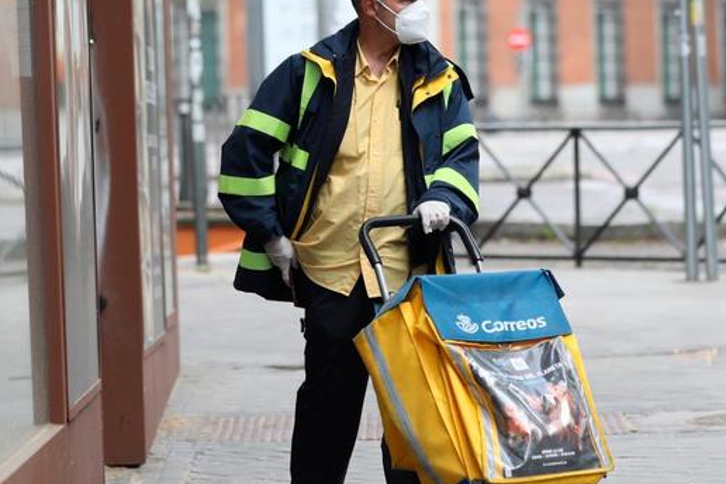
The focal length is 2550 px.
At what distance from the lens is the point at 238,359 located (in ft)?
43.1

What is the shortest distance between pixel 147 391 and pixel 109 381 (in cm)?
33

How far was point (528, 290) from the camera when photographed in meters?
6.95

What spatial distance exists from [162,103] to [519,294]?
177 inches

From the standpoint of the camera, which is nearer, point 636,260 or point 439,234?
point 439,234

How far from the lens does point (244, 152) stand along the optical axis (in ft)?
23.9

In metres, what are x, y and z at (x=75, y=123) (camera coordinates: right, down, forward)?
(-0.83, -0.34, 7.33)

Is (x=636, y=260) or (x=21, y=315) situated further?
(x=636, y=260)

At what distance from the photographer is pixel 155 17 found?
10966mm

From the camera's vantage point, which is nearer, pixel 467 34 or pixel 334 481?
pixel 334 481

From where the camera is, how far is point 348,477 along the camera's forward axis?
9.33 meters

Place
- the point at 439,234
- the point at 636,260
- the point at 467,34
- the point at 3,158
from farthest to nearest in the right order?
the point at 467,34, the point at 636,260, the point at 439,234, the point at 3,158

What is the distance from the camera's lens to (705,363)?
12.5 meters

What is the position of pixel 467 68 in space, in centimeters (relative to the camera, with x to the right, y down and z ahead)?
(240, -399, 5835)

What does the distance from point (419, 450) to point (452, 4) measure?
50.8m

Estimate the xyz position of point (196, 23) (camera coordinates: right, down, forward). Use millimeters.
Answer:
(-1246, -1634, 18987)

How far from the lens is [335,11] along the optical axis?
805 inches

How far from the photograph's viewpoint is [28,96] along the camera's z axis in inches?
256

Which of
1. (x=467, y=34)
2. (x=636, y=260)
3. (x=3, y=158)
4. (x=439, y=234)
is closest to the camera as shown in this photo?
(x=3, y=158)

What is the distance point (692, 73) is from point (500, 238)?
3.31 meters

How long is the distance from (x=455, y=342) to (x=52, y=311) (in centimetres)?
106

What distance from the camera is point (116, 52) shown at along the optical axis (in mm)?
9481

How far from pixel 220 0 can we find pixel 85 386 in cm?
4843
